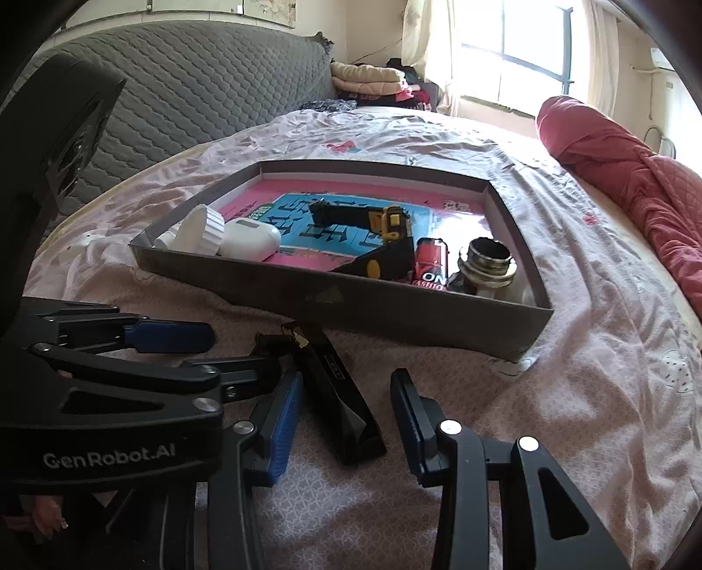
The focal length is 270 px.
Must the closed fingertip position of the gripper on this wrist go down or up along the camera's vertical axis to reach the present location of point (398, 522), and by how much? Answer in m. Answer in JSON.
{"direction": "down", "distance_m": 0.044}

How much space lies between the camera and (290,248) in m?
0.198

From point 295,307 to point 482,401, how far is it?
0.111 metres

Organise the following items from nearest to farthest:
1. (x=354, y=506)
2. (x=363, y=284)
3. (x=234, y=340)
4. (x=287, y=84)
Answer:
(x=354, y=506) → (x=363, y=284) → (x=234, y=340) → (x=287, y=84)

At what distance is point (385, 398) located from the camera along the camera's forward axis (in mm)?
121

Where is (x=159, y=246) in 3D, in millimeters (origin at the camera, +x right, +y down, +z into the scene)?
(-156, -50, 178)

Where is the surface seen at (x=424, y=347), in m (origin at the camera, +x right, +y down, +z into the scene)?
(0.039, 0.021, 0.134)

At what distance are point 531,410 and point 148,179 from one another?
0.621 metres

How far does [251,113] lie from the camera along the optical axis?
831 millimetres

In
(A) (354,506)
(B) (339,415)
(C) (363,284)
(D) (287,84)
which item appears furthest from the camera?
(D) (287,84)

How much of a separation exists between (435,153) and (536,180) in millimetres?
223

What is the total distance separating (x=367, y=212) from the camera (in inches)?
7.26

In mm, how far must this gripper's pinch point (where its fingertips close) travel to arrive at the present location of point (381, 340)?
28

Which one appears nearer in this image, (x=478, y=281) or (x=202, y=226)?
(x=478, y=281)

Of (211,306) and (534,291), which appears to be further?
(211,306)

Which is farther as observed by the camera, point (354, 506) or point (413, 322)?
point (413, 322)

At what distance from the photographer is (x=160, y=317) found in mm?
153

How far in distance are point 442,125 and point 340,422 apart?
1072mm

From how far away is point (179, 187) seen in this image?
0.319m

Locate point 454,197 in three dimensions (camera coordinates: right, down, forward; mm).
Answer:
(123, -127, 279)

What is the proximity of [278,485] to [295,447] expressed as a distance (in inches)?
0.77

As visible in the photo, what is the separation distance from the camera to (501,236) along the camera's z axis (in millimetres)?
199

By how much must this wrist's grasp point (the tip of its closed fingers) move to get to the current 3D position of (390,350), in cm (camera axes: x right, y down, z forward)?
(2.1, -1.4, 0.7)

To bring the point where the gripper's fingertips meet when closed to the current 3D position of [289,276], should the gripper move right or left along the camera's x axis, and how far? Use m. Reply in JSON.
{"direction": "left", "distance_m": 0.030}

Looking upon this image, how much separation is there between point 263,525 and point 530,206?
0.430 meters

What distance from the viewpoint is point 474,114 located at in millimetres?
1953

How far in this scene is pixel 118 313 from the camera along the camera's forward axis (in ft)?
0.346
